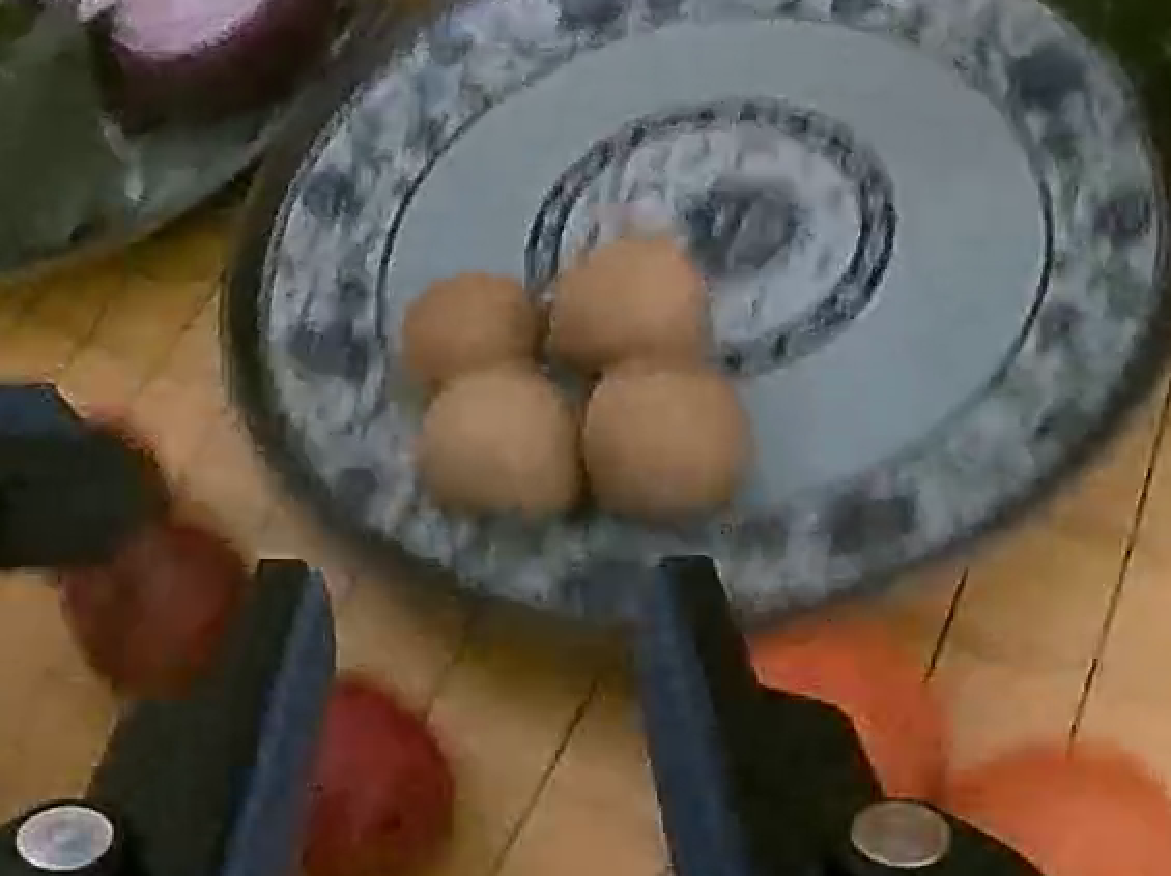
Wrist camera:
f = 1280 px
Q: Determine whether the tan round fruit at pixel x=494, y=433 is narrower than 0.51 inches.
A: No
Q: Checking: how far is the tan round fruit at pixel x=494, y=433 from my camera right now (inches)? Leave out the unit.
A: 7.4
